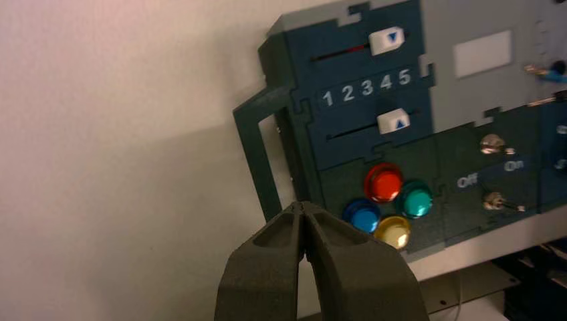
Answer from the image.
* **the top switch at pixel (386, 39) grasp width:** 1.4 centimeters
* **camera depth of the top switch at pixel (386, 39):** 19.1 centimeters
